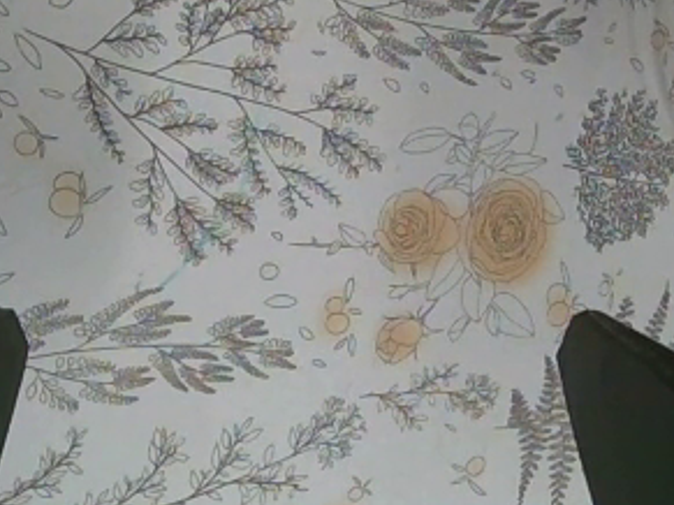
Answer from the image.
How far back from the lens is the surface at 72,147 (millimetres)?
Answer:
257
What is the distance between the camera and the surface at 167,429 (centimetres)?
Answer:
28.7
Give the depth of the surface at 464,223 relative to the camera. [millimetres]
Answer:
326
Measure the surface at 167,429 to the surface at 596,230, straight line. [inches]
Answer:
7.2
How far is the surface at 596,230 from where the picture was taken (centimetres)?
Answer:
35.6
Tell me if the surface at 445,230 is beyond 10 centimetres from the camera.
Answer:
Yes
